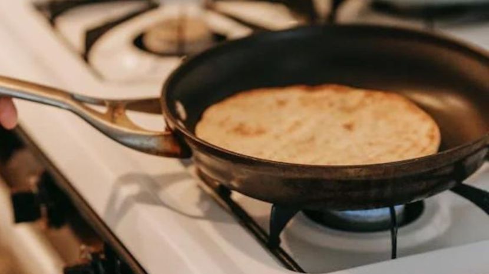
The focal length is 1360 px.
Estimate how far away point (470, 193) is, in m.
0.901
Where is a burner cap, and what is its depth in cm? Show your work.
Position in the image: (366, 217)
Edges: (307, 216), (421, 213)
Size in pixels = sqrt((421 - 307)^2 + (216 - 213)^2) = 114 px
True size ≈ 7.5 cm
Distance from the camera = focal length * true size / size in pixels = 1360 * 7.5 / 114 = 89.5 cm
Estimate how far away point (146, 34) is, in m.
1.170
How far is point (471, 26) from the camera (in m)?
1.176
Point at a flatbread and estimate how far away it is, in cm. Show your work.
Position in the image: (321, 125)
Edges: (199, 122), (438, 130)
Size in pixels = sqrt((438 - 199)^2 + (130 - 122)^2) = 239 px
True size ≈ 16.7 cm
Distance from the camera = focal length * true size / size in pixels = 1360 * 16.7 / 239 = 95.0 cm
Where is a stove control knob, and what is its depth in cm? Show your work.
Position in the image: (25, 206)
Edges: (20, 191), (30, 221)
Size in pixels = sqrt((30 - 20)^2 + (221 - 191)^2) = 32 px
True size ≈ 2.4 cm
Distance from the camera = focal length * true size / size in pixels = 1360 * 2.4 / 32 = 102.0 cm
